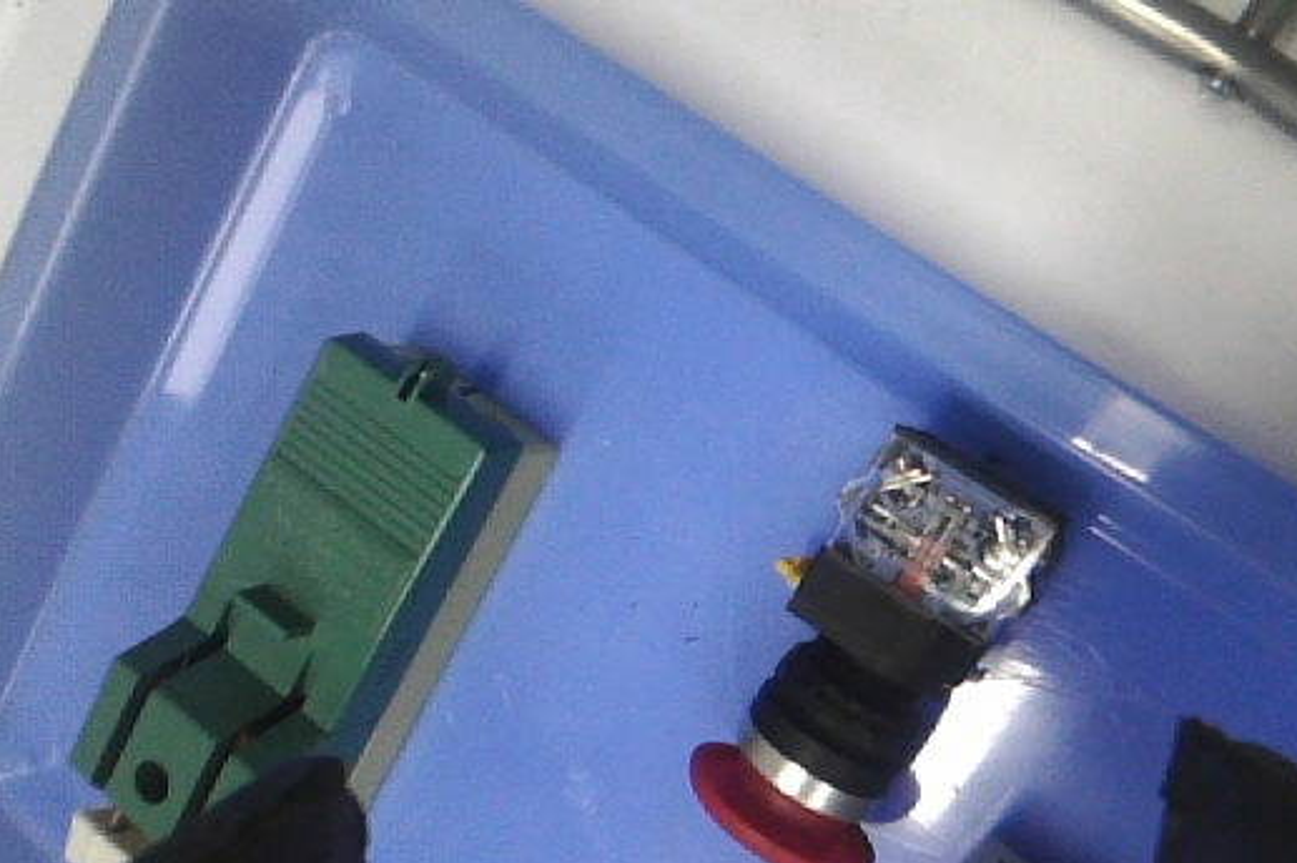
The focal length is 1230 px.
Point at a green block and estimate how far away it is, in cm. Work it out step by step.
Position in the image: (390, 500)
Edges: (221, 547), (430, 686)
Span in the image = sqrt((430 - 221)**2 + (686 - 547)**2) = 251 px
Physical span ~ 4.8 cm
Distance = focal length * physical span / span in the image = 1230 * 4.8 / 251 = 23.5 cm
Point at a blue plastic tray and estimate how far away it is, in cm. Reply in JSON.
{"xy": [277, 176], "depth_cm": 25.9}
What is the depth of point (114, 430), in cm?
27.5
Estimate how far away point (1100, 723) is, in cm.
21.5
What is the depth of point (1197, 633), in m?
0.208
